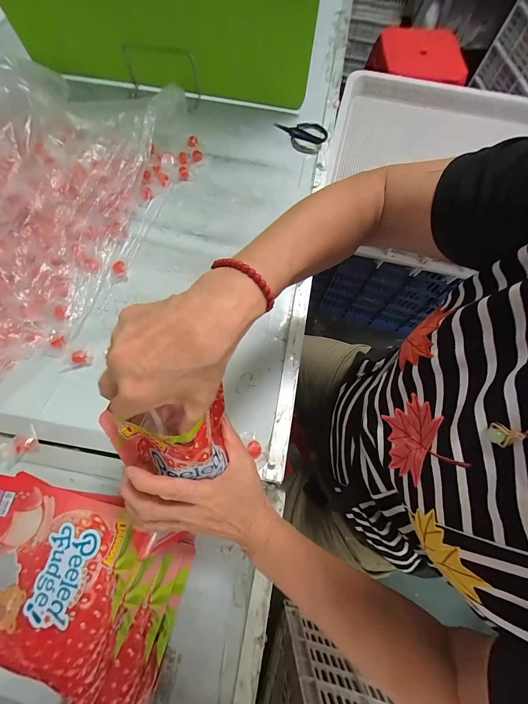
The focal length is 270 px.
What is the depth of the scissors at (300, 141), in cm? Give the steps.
Edge pixels: (276, 127), (324, 127)
Real span parallel to the image plane ≈ 10.7 cm
Apparent span = 324 - 276 = 48 px
Distance = focal length × real span / apparent span = 270 × 10.7 / 48 = 60.2 cm
